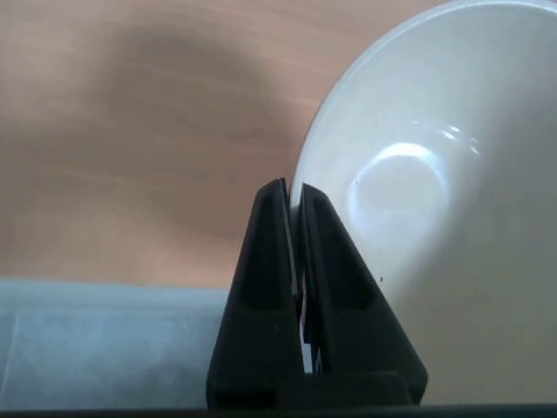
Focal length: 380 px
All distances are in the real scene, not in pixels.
Query: How far apart, point to point, are pixel (73, 276) and pixel (279, 142)?
Result: 6.3 in
Query: Is the camera closer to pixel (465, 387) than to pixel (138, 95)?
Result: yep
Query: Which has the larger depth value, pixel (157, 274) or pixel (279, 142)?
Result: pixel (279, 142)
Query: Now find how far pixel (138, 95) is from pixel (465, 387).
Result: 9.5 in
